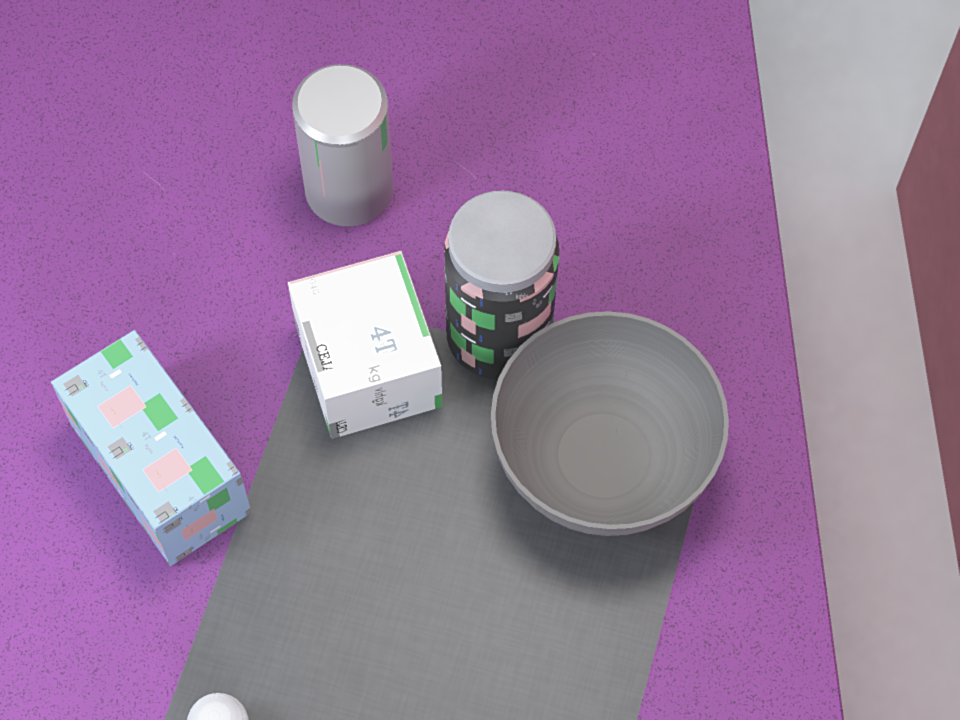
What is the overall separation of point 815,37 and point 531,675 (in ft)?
3.893

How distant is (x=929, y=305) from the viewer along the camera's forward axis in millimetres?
2015

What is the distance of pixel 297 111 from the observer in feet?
4.301

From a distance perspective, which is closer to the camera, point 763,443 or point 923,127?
point 763,443

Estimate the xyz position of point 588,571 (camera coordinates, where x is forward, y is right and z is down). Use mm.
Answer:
(1294, 74, 144)

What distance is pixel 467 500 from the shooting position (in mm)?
1316

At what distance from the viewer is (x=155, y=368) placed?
127.8 cm

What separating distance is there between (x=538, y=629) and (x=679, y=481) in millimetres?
141

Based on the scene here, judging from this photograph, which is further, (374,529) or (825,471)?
(825,471)

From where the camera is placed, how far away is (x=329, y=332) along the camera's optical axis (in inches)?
50.97

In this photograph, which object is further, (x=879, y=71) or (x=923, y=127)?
(x=879, y=71)

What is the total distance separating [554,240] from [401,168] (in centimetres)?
23.1

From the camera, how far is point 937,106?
6.406 feet

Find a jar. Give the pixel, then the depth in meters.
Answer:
(498, 278), 1.225 meters

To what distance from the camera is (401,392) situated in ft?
4.274

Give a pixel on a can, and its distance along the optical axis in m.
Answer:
(344,144), 1.304 m

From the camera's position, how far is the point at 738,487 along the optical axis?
52.04 inches

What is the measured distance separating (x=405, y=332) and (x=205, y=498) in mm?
177

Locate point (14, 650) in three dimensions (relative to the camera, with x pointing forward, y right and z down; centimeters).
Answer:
(126.8, -31.1, 19.4)
